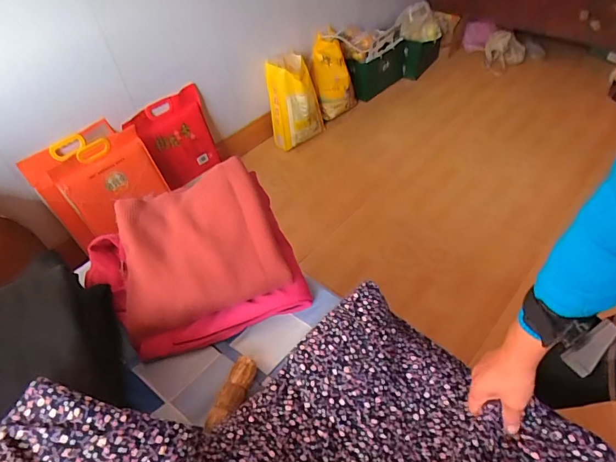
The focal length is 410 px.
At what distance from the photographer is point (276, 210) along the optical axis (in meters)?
1.622

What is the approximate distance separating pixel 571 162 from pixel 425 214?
694mm

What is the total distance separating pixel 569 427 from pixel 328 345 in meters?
0.326

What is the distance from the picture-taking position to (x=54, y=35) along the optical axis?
1152mm

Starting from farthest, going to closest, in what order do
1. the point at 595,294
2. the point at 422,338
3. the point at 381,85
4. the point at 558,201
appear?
the point at 381,85, the point at 558,201, the point at 422,338, the point at 595,294

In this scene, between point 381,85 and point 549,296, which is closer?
point 549,296

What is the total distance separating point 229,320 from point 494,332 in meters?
0.888

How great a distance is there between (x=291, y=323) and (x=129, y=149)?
2.949 ft

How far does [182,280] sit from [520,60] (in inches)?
83.63

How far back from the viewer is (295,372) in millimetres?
587

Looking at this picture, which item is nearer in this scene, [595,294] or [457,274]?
[595,294]

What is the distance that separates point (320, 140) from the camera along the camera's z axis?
177.7 centimetres

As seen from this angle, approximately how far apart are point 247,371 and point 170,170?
1106mm

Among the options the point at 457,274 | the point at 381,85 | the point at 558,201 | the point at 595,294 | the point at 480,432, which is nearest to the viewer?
the point at 595,294

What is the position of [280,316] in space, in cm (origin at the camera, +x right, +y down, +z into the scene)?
(-4.8, 14.8, 70.1)

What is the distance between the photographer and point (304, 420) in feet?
1.781

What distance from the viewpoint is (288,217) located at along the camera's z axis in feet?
5.347

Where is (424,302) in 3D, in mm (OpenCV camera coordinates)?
(376, 231, 1309)

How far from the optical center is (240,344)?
26.47 inches

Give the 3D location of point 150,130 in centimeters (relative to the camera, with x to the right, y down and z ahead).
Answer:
(-54.0, -34.5, 139.0)

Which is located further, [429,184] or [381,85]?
[381,85]

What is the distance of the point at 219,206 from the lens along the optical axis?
0.718 meters

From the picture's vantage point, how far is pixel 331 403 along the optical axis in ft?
1.835
